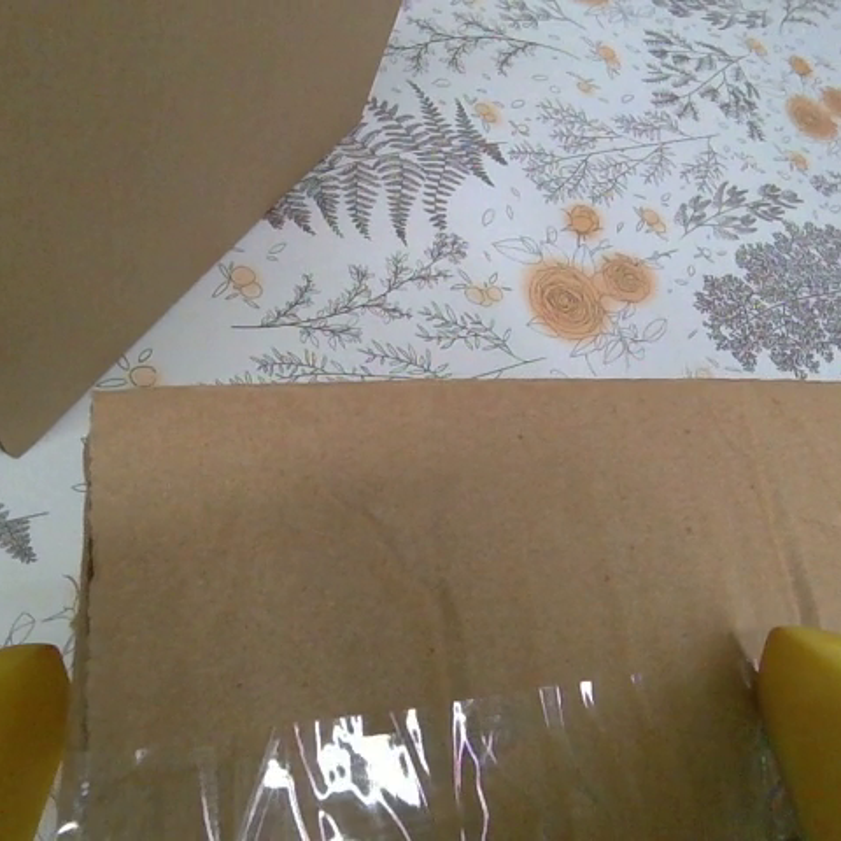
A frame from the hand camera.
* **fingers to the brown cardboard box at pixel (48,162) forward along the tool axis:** 0.088 meters.
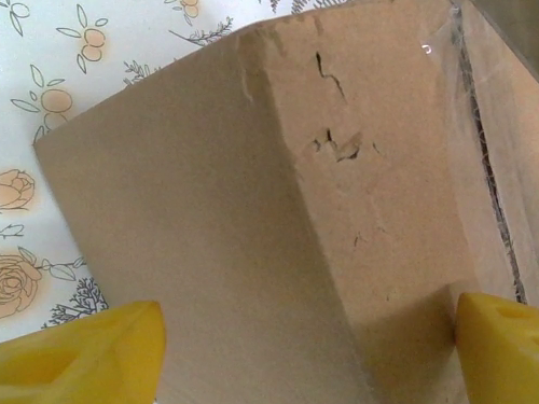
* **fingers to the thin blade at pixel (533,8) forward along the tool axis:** 0.031 meters.
